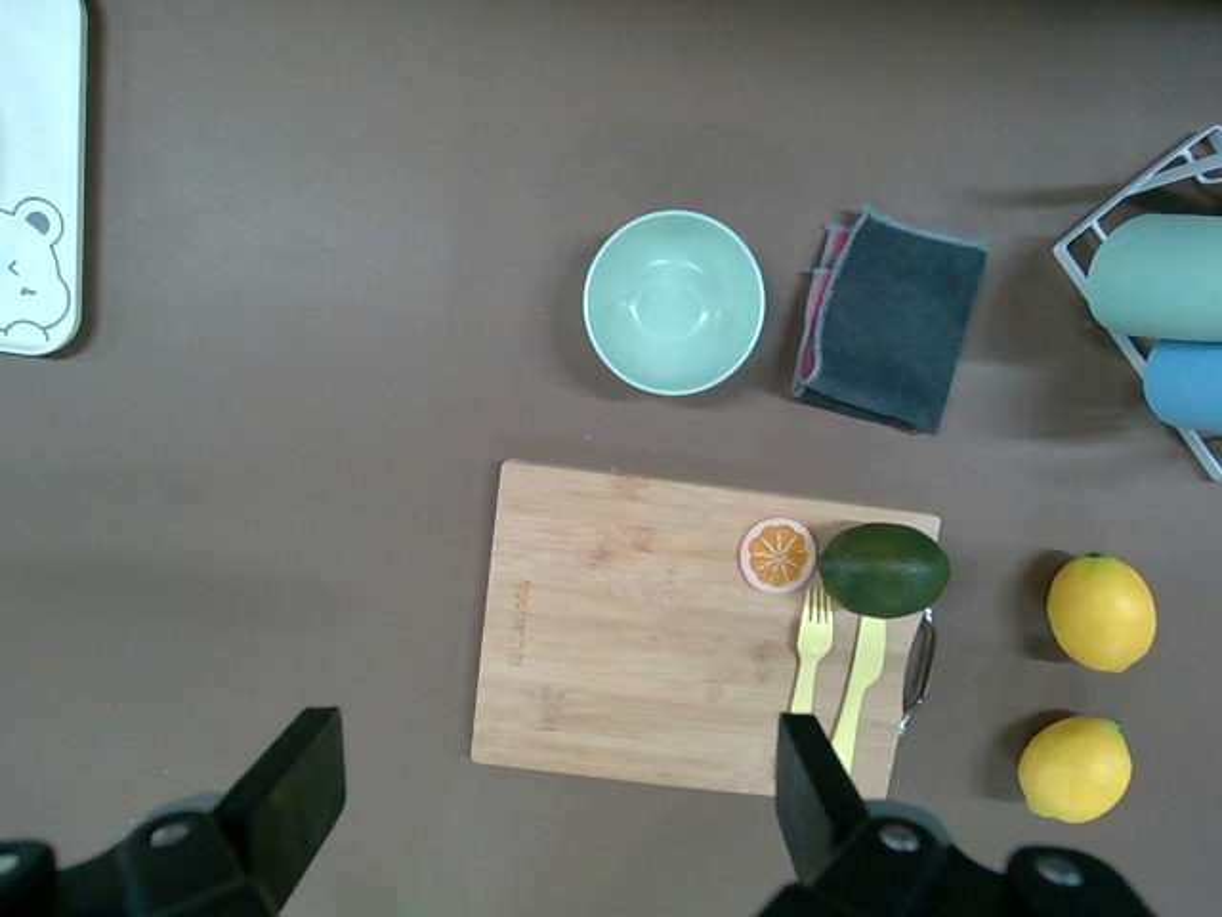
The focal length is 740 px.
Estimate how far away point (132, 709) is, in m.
0.577
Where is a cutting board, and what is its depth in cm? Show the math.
Pixel: (634, 660)
Edges: (684, 786), (721, 488)
Span in pixels = sqrt((721 - 684)**2 + (786 - 488)**2) = 300 px
Real span ~ 23.7 cm
Depth = focal length * real span / span in pixels = 740 * 23.7 / 300 = 58.5 cm
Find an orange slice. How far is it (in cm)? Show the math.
Pixel: (778, 545)
Edges: (739, 555), (814, 555)
Span in pixels = 814 - 739 = 75 px
Real span ~ 5.5 cm
Depth = focal length * real span / span in pixels = 740 * 5.5 / 75 = 54.3 cm
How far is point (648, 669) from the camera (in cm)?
56.0
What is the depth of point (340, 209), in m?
0.527
